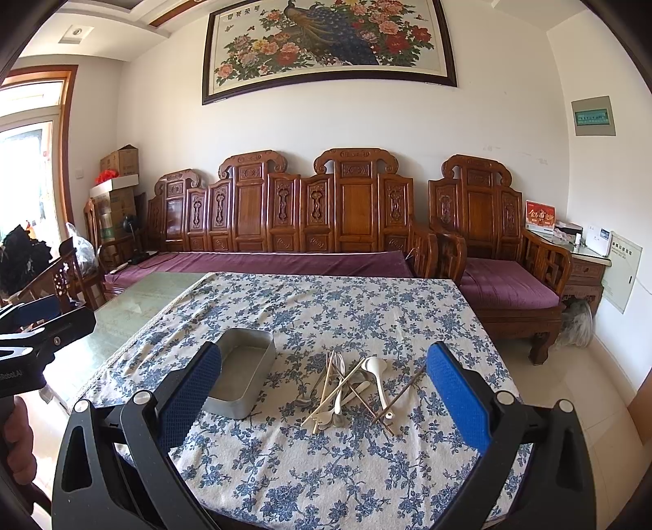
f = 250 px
### Say which is more distant from the camera: the armchair at (501, 265) or the white spoon at (377, 373).
The farther one is the armchair.

### Say which is more distant from the camera: the point at (340, 155) or the point at (307, 416).
The farther one is the point at (340, 155).

### Say which is more distant from the camera: the point at (242, 370) or the point at (205, 202).
The farther one is the point at (205, 202).

### distance camera the point at (250, 90)
(Unit: metres)
Its depth is about 1.35 m.

### For this image, determine the depth of the point at (342, 145). (Unit: metres)
Somewhere near 1.44 m.

### Please estimate how far the white spoon at (377, 373) lies from the point at (205, 202). (Unit: metres)
1.73 m

